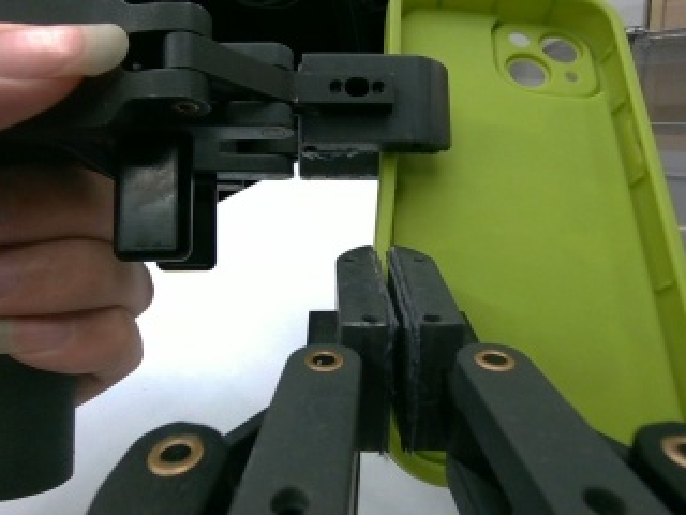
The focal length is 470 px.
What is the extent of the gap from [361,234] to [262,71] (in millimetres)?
280

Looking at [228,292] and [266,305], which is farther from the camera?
[228,292]

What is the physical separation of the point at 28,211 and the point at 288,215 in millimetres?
341

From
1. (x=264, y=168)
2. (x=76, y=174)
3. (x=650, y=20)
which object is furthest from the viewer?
(x=650, y=20)

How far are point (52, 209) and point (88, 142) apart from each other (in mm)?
16

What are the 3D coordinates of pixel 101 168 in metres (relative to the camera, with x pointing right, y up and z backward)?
(-0.056, 0.021, -0.106)

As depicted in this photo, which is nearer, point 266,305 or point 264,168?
point 264,168

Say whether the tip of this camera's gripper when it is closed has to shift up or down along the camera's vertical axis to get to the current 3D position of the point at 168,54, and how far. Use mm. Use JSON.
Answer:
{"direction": "up", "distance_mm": 43}

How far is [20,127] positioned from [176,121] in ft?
0.091

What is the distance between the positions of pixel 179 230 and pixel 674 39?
0.339 m

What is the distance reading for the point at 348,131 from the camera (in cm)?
10.6

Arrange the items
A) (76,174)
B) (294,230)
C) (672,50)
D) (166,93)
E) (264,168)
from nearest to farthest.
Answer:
(166,93) → (76,174) → (264,168) → (672,50) → (294,230)

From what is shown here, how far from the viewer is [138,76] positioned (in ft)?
0.260

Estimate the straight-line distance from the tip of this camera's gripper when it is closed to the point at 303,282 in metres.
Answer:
0.217

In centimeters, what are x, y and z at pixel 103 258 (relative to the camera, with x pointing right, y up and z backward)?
(-5.5, 0.0, -10.6)

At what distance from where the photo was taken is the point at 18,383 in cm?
10.2

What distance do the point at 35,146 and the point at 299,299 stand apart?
22.3 centimetres

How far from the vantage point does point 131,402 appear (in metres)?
0.258

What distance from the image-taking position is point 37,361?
0.336 ft

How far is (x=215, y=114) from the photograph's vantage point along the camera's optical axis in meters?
0.091

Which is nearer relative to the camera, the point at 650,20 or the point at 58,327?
the point at 58,327

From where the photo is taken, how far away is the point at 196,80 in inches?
3.08

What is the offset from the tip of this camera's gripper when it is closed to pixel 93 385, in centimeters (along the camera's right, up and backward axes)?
(-7.5, -2.6, -1.1)

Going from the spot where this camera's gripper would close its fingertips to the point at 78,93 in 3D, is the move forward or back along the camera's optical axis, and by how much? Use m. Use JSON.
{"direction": "back", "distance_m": 0.030}

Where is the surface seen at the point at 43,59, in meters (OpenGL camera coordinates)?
(-0.046, 0.031, -0.071)

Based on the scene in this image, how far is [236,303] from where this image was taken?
32.3cm

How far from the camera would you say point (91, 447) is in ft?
0.771
